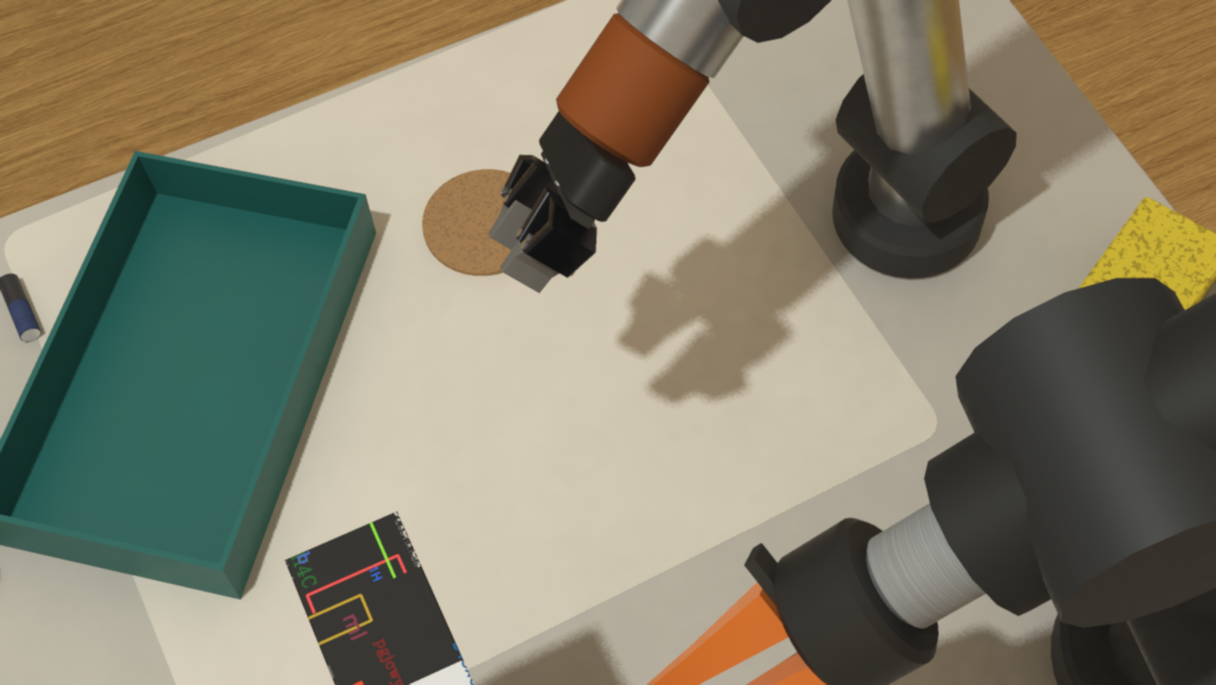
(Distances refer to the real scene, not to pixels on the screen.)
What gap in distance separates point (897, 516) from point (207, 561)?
0.425m

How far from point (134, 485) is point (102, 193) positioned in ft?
0.779

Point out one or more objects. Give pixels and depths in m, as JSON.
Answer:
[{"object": "tray", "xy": [181, 373], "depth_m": 1.116}]

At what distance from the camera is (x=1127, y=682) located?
959mm

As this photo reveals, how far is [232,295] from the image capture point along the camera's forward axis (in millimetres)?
1144

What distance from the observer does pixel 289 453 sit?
3.532 ft

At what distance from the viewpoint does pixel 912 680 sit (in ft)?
3.280

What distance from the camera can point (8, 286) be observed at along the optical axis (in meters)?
1.140

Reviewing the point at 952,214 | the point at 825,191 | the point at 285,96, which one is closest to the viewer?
the point at 952,214

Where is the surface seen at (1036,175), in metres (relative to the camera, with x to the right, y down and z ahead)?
(0.301, -0.117, 1.177)

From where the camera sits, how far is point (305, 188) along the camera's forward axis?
1.133 metres

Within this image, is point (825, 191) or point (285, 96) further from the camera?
point (285, 96)

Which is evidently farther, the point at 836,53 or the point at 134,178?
the point at 836,53

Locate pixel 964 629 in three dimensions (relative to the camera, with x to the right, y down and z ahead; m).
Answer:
(0.216, 0.174, 1.014)

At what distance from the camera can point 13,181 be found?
7.706ft

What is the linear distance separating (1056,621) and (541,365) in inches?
14.35

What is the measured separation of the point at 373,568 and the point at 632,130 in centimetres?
25.1

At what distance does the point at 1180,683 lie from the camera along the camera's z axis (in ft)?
2.817
